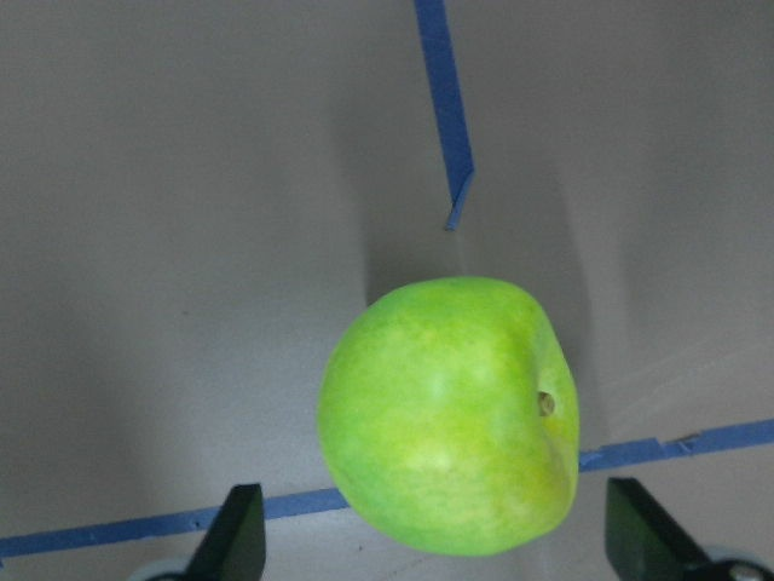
Query: In the wrist view, how should the gripper be shifted to sit in line with the green apple at [448, 412]?
[A] right: 0.3 centimeters / down: 2.8 centimeters [B] right: 0.3 centimeters / up: 2.8 centimeters
Result: B
